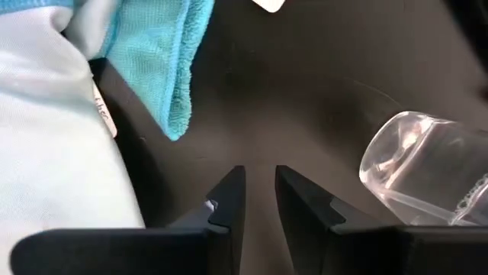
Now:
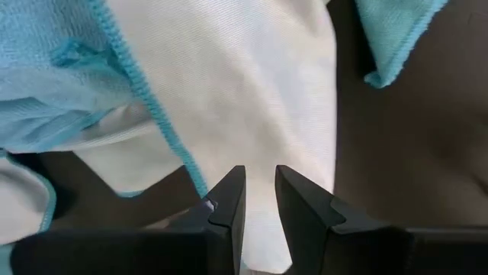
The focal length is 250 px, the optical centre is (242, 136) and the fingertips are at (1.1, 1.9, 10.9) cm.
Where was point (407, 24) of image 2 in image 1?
[160, 84]
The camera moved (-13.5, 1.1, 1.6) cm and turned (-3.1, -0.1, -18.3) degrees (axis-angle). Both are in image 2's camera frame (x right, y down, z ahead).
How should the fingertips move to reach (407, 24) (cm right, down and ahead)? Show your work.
Same point in image 1: (160, 84)
Lens distortion: small
With the camera's turn undone = (160, 84) rotated by (3.1, 0.1, 18.3) degrees = (182, 46)
Shift in x = 182 − 407 = -225 px
Pixels from centre = 182 − 242 = -60 px
Depth = (focal length × move right − pixels from centre × move ahead) ÷ shift = (250 × (-13.5) − (-60) × 1.6) ÷ (-225) = (-3375 − (-96)) ÷ (-225) = -3279 ÷ (-225) = 14.6 cm
Right of the camera ≈ 9.8 cm
Down from the camera ≈ -6.7 cm
Offset = (right, down, depth) − fingertips = (9.8, -6.7, 14.6) − (1.1, 1.9, 10.9) = (8.7, -8.6, 3.7) cm
Between the fingers? no
